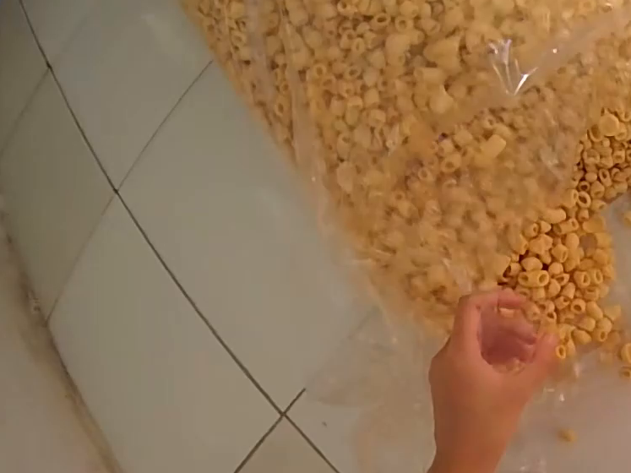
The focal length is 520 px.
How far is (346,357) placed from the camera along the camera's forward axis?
42.5 cm

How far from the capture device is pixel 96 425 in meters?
0.673

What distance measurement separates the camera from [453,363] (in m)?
0.313

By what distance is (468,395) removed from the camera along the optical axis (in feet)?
1.001

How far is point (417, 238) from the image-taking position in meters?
0.416

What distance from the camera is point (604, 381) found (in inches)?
15.26

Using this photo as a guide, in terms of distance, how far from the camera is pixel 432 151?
0.396 metres

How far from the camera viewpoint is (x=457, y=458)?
0.991 ft
